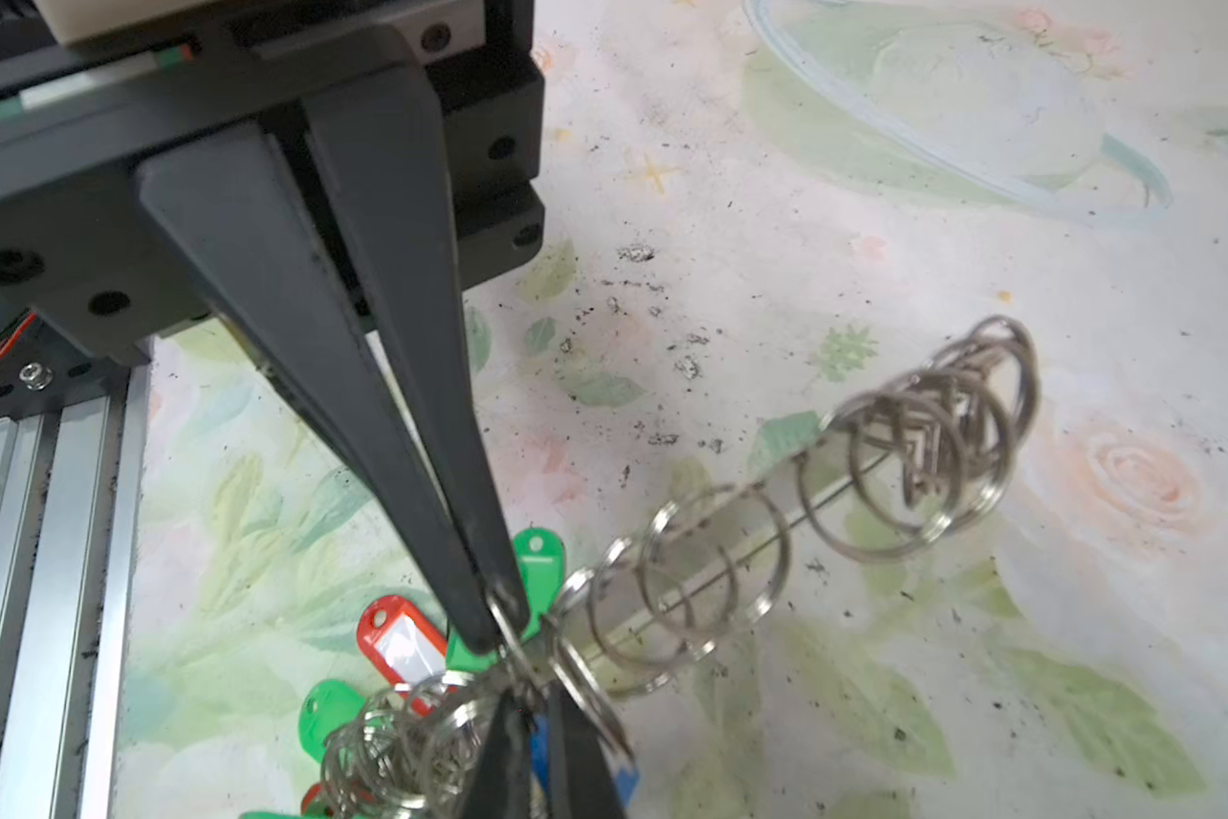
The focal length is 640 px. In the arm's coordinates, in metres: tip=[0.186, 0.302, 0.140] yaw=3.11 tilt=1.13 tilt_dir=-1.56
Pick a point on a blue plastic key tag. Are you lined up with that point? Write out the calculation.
Blue plastic key tag: at (537, 743)
Going straight down, the gripper lands at: (564, 809)
Gap right in the picture ≈ 0.002 m
Gap up in the picture ≈ -0.005 m (as if seen from straight overhead; perspective puts the point's pixel above the landing spot)
Picture right, in the arm's axes = (cos(yaw), sin(yaw)) = (cos(3.11), sin(3.11)) = (-1.000, 0.032)
Picture up, in the arm's axes = (-sin(yaw), cos(yaw)) = (-0.032, -1.000)
Move = gap right * picture right + gap up * picture up = 0.002 * (-1.000, 0.032) + (-0.005) * (-0.032, -1.000) = (-0.002, 0.005) m
Target = tip + move = (0.186, 0.302) + (-0.002, 0.005) = (0.184, 0.307) m
Distance to move = sqrt((-0.002)^2 + 0.005^2) = 0.005 m
Lined up (within 0.02 m)? 0.005 < 0.02, so yes
